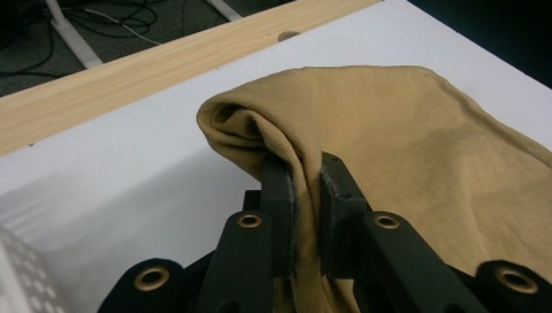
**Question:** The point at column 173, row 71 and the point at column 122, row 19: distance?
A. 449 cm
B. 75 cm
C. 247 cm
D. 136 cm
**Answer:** D.

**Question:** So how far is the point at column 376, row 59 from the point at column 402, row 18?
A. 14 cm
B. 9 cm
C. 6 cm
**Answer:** A.

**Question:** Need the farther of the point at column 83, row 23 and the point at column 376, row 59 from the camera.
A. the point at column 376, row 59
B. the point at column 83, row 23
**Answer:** B.

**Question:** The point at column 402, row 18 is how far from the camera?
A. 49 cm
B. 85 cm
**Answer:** A.

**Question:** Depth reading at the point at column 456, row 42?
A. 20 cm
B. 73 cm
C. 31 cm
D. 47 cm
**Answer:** D.

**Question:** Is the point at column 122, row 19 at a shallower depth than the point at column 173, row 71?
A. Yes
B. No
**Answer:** B.

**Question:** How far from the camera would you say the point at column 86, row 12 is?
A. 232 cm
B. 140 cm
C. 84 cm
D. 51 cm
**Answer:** B.

